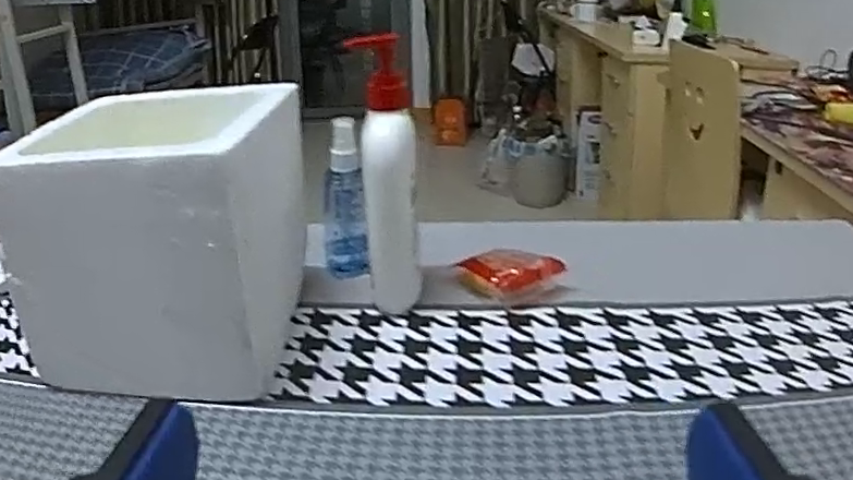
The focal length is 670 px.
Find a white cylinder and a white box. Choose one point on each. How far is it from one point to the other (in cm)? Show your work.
White cylinder: at (387, 132), depth ≈ 45.0 cm
White box: at (151, 220), depth ≈ 34.1 cm
Offset across the image ≈ 13.5 cm
Depth offset = 45.0 - 34.1 = 10.9 cm
Distance = sqrt(offset across the image^2 + depth offset^2) = sqrt(13.5^2 + 10.9^2) = 17.4 cm
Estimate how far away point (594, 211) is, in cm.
263.0
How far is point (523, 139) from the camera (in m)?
2.68
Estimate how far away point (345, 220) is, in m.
0.54
